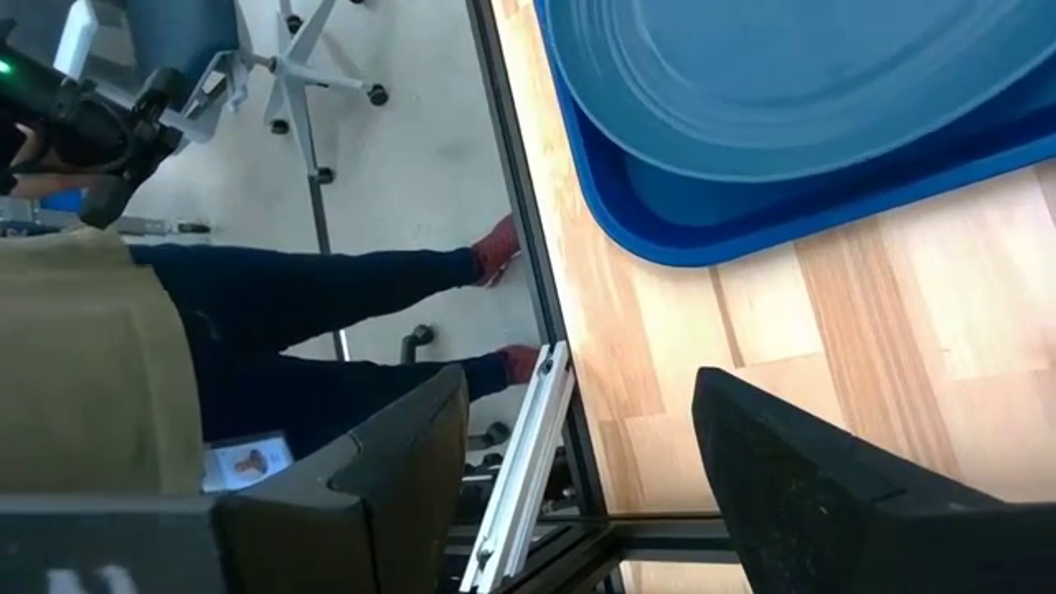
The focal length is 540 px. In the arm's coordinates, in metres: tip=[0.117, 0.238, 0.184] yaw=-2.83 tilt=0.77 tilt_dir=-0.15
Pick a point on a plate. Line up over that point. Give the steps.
Plate: at (756, 91)
Where the gripper would land: (827, 329)
Error right in the image ≈ -0.034 m
Error up in the image ≈ 0.119 m
Image right, in the arm's axes = (cos(yaw), sin(yaw)) = (cos(-2.83), sin(-2.83)) = (-0.952, -0.307)
Image up, in the arm's axes = (-sin(yaw), cos(yaw)) = (0.307, -0.952)
Move = error right × image right + error up × image up = -0.034 × (-0.952, -0.307) + 0.119 × (0.307, -0.952) = (0.069, -0.103) m
Target = tip + move = (0.117, 0.238) + (0.069, -0.103) = (0.186, 0.135) m
Distance to move = √(0.069² + (-0.103)²) = 0.124 m
Lined up to begin with (within 0.02 m)? 0.124 ≥ 0.02, so no
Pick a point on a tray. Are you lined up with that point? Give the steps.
Tray: at (687, 221)
Where the gripper would land: (827, 329)
Error right in the image ≈ -0.070 m
Error up in the image ≈ 0.056 m
Image right, in the arm's axes = (cos(yaw), sin(yaw)) = (cos(-2.83), sin(-2.83)) = (-0.952, -0.307)
Image up, in the arm's axes = (-sin(yaw), cos(yaw)) = (0.307, -0.952)
Move = error right × image right + error up × image up = -0.070 × (-0.952, -0.307) + 0.056 × (0.307, -0.952) = (0.084, -0.032) m
Target = tip + move = (0.117, 0.238) + (0.084, -0.032) = (0.201, 0.206) m
Distance to move = √(0.084² + (-0.032)²) = 0.090 m
Lined up (within 0.02 m)? 0.090 ≥ 0.02, so no
